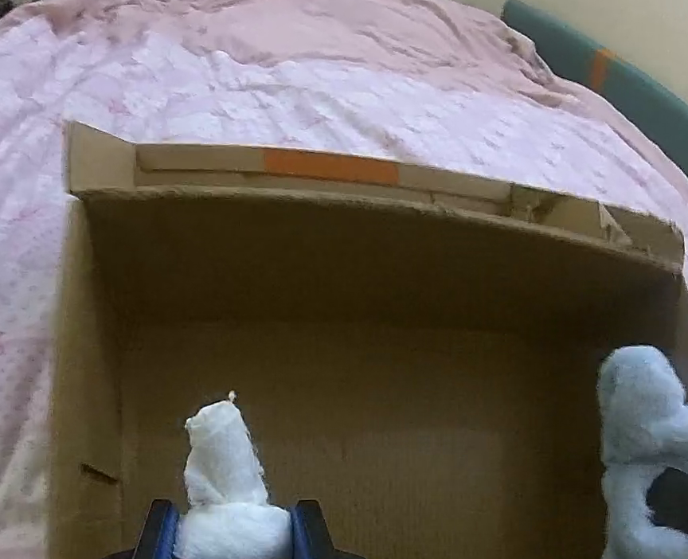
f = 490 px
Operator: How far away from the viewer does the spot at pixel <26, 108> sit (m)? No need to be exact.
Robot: 0.40 m
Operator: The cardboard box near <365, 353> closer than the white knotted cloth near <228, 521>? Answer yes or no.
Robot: no
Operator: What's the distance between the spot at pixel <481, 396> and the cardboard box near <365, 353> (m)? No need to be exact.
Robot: 0.07 m
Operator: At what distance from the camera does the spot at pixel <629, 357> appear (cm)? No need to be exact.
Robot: 14 cm
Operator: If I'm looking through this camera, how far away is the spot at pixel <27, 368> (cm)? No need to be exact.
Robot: 23 cm
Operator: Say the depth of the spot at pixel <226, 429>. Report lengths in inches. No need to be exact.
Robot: 4 in
